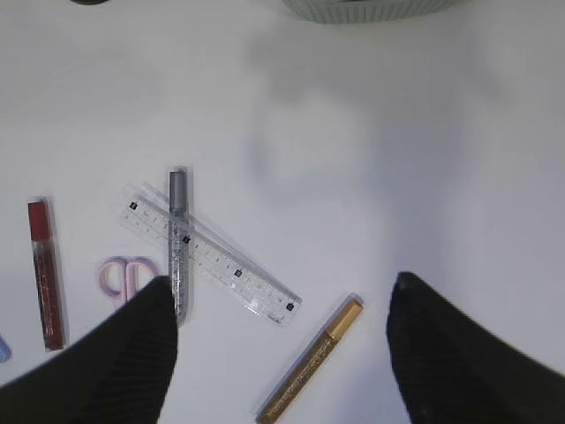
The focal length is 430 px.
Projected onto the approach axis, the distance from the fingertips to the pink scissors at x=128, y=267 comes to 21 centimeters.
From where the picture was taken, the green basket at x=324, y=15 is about 30 centimeters away.
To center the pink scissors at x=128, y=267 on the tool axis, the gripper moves 13 centimeters left and 13 centimeters down.
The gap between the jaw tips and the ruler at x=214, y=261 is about 24 centimeters.
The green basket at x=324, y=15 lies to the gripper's right.
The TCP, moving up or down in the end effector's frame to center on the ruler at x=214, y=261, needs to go 12 centimeters down.
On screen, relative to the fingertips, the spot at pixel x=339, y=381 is lower.
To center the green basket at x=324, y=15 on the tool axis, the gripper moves 3 centimeters right and 6 centimeters up.
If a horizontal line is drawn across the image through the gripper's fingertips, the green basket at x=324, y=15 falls above it.
